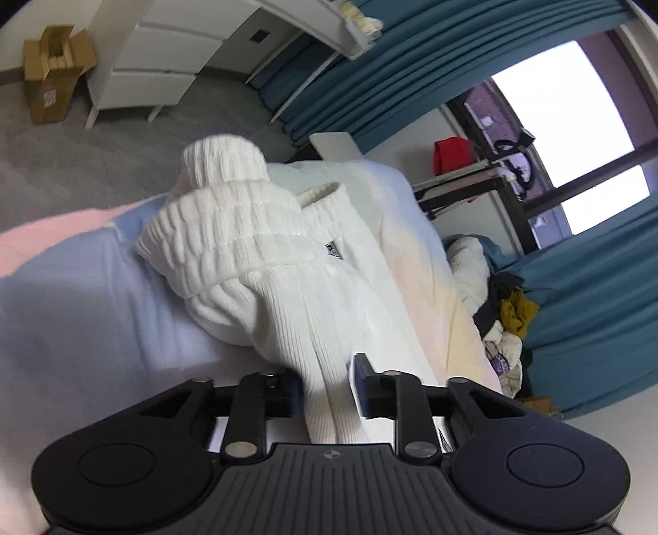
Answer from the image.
Do you think the red bag at x=452, y=152 or the pastel bed sheet at x=82, y=296 is closer to the camera? Reply in plain English.
That would be the pastel bed sheet.
what is distance of pixel x=529, y=382 to the camera
In meters, please. Reply in plain English.
I'd say 1.75 metres.
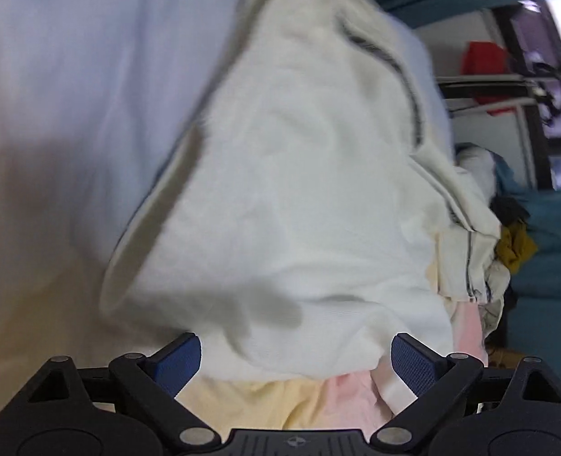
Do you think pixel x=530, y=246 or pixel x=400, y=117 is closer to the camera? Reply in plain English.
That would be pixel x=400, y=117.
what is distance of pixel x=470, y=26 to the camera
In meters, please. Reply in plain English.
I'd say 1.35 metres.
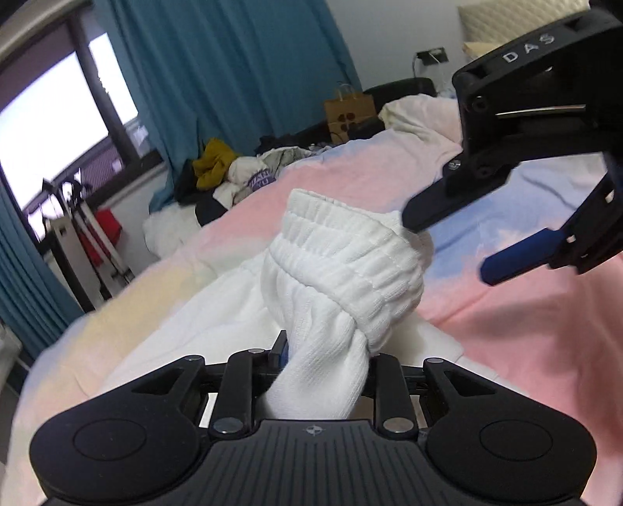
what is distance of the brown paper bag at x=349, y=111 to the camera
In meters, please. Reply in plain English.
I'd say 1.45 metres.
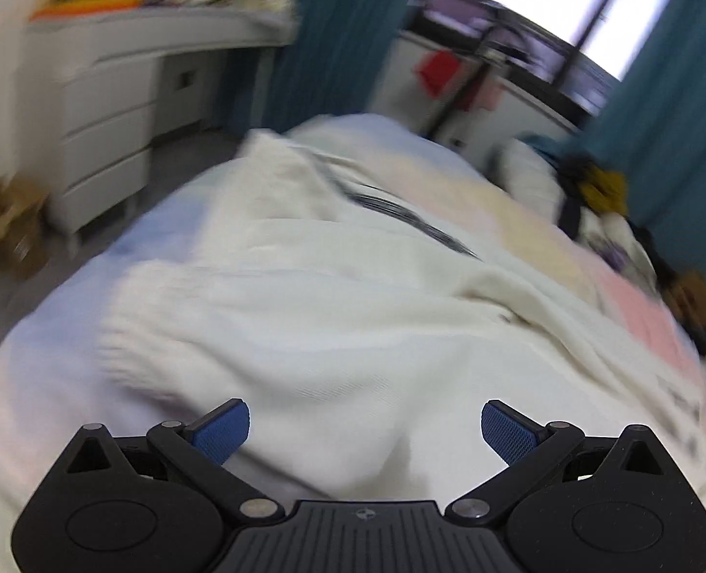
what is distance of pixel x=645, y=188 to the camera
In meters, please. Reply in plain English.
I'd say 1.38 metres.
